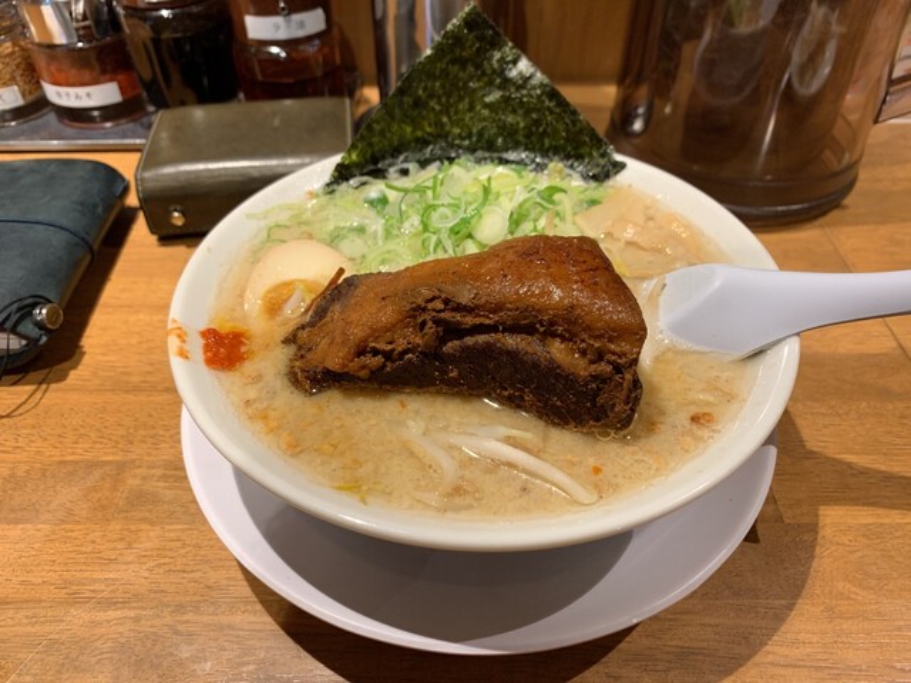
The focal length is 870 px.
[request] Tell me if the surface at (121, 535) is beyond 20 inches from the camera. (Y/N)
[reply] N
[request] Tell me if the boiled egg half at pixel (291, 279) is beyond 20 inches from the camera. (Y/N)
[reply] N
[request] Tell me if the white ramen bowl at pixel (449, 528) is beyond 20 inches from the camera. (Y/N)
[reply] N
